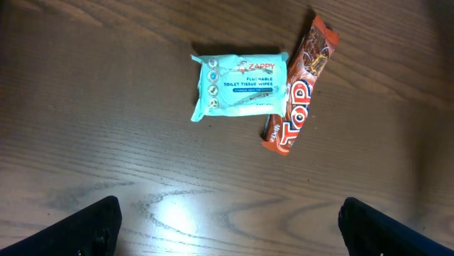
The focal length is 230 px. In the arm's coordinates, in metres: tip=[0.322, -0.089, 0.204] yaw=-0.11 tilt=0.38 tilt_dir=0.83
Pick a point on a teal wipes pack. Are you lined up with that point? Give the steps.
Teal wipes pack: pixel (243, 80)
Going straight down, the gripper lands at: (190, 130)
Error right in the image ≈ 0.060 m
Error up in the image ≈ 0.063 m
Image right, in the arm's axes = (cos(yaw), sin(yaw)) = (cos(-0.11), sin(-0.11)) = (0.994, -0.110)
Image up, in the arm's axes = (-sin(yaw), cos(yaw)) = (0.110, 0.994)
Move = error right × image right + error up × image up = 0.060 × (0.994, -0.110) + 0.063 × (0.110, 0.994) = (0.067, 0.056) m
Target = tip + move = (0.322, -0.089) + (0.067, 0.056) = (0.389, -0.033) m
Distance to move = √(0.067² + 0.056²) = 0.087 m
Lined up (within 0.02 m)? 0.087 ≥ 0.02, so no
